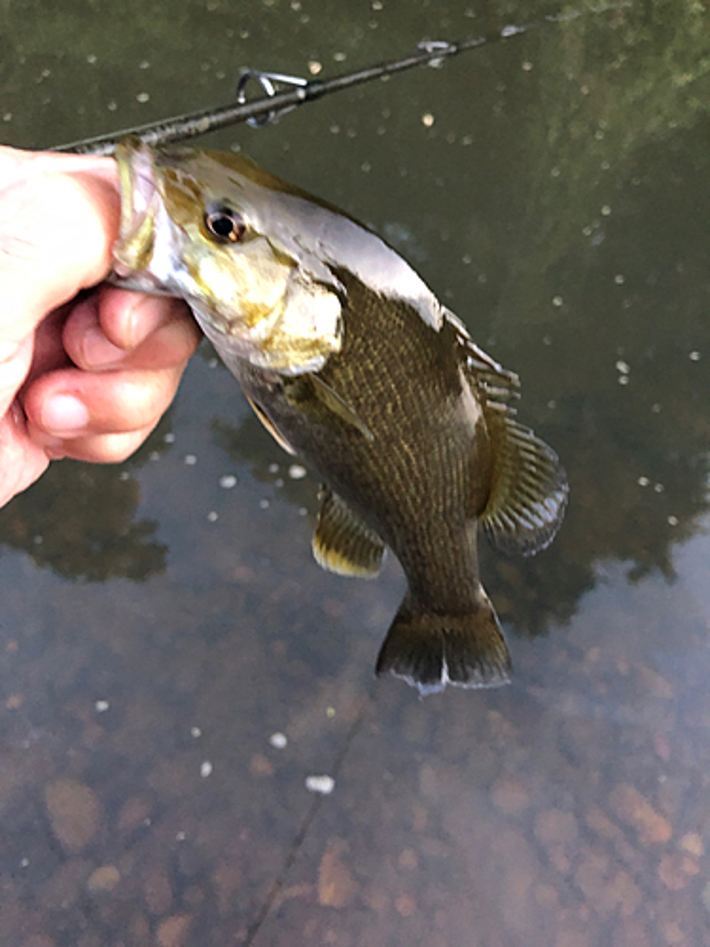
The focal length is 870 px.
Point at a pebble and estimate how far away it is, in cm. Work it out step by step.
Pixel: (72, 813)
Endpoints: (63, 779), (80, 849)
Apparent span = sqrt((80 - 63)^2 + (849 - 779)^2) = 72 px
Real span: about 5.0 cm
Distance = focal length * real span / apparent span = 870 * 5.0 / 72 = 60.4 cm
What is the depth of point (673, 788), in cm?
64.0
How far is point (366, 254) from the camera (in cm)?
42.6
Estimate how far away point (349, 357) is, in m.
0.43
